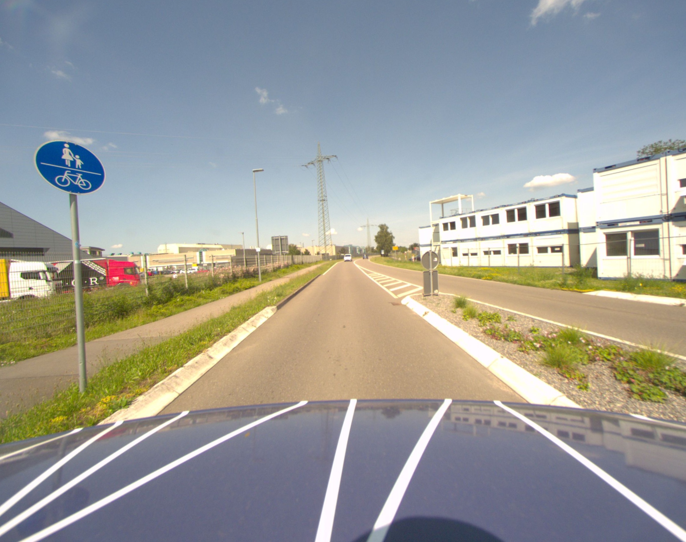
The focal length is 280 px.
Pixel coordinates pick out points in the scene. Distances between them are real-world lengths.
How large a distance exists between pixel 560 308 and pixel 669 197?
31.7 feet

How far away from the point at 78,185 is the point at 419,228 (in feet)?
138

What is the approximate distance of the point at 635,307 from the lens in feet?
23.5

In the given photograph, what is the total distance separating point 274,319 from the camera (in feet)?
25.5

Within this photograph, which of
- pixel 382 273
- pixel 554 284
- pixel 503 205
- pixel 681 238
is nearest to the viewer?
pixel 554 284

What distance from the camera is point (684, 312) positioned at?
628 cm

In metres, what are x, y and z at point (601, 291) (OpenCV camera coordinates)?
(8.40, 0.65, 8.78)

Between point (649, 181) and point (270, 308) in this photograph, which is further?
point (649, 181)

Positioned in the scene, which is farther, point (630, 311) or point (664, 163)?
point (664, 163)

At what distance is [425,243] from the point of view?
41450mm

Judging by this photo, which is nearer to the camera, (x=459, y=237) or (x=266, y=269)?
(x=266, y=269)

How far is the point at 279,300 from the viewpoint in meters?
9.98

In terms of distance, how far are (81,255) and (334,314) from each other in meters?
95.5

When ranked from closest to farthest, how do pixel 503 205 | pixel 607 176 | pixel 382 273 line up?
pixel 607 176 < pixel 382 273 < pixel 503 205

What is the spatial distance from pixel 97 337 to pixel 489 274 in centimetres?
1536

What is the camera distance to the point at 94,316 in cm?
828

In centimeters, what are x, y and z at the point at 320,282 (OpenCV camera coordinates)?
(-142, 71, 1804)

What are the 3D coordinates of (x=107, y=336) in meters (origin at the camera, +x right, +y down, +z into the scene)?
(-5.83, 1.60, 7.29)

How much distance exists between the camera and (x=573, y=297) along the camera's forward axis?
883cm

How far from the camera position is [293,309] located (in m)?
9.11

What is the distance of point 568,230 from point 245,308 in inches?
921

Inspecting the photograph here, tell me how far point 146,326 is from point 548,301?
1203cm

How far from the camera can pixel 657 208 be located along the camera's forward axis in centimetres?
1156
